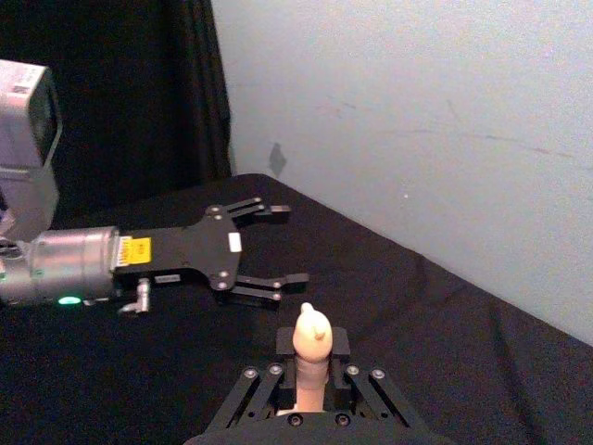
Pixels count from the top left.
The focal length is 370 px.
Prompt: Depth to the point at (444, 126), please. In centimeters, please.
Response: 42.4 centimeters or so.

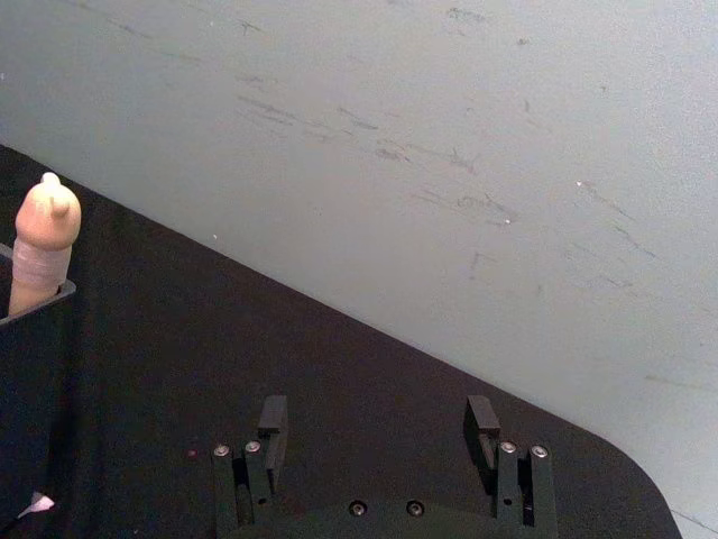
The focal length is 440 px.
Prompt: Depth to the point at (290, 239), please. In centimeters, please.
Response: 44.8 centimeters or so.

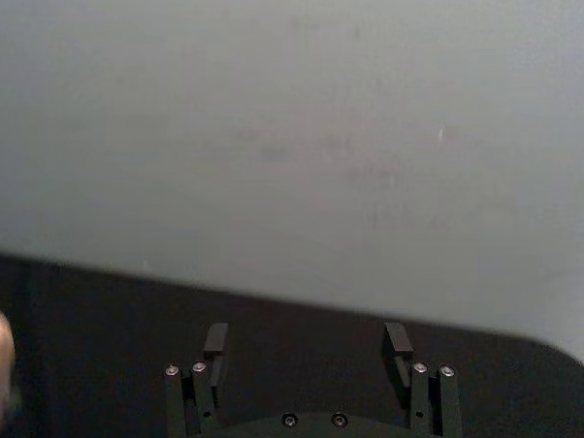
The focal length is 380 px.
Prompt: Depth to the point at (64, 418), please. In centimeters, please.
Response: 27.1 centimeters or so.

